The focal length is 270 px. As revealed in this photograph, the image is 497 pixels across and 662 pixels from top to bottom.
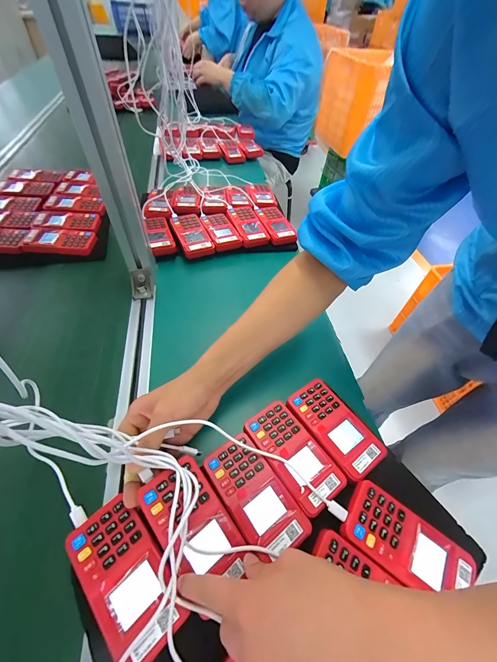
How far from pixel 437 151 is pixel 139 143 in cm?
95.5

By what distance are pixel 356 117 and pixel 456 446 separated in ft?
4.883

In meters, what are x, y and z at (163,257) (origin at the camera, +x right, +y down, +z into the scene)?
(-0.170, -0.147, 0.541)

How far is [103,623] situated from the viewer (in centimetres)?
21.6

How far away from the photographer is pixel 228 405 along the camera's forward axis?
41.3 centimetres

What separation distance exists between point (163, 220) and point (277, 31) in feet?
2.939

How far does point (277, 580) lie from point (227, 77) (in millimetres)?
1521

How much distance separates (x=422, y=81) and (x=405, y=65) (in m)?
0.019

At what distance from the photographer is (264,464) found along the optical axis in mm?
304

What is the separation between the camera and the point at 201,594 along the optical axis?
0.204m

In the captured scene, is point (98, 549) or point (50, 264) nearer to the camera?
point (98, 549)

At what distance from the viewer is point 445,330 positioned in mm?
465

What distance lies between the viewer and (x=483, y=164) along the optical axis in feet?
0.690

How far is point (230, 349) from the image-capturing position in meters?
0.329

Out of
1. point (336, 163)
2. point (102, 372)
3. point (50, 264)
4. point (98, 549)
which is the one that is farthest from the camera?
point (336, 163)

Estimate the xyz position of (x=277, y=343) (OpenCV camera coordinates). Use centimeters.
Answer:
(3.8, 1.6, 35.5)

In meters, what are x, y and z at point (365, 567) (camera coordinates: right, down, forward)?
(0.107, 0.218, 0.248)

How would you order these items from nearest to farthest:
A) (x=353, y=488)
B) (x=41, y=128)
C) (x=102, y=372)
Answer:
(x=353, y=488) → (x=102, y=372) → (x=41, y=128)

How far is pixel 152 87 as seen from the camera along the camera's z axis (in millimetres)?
995

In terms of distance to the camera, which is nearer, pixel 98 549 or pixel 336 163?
pixel 98 549

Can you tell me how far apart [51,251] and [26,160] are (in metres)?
0.634

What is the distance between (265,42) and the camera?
37.03 inches

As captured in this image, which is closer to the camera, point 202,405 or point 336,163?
point 202,405
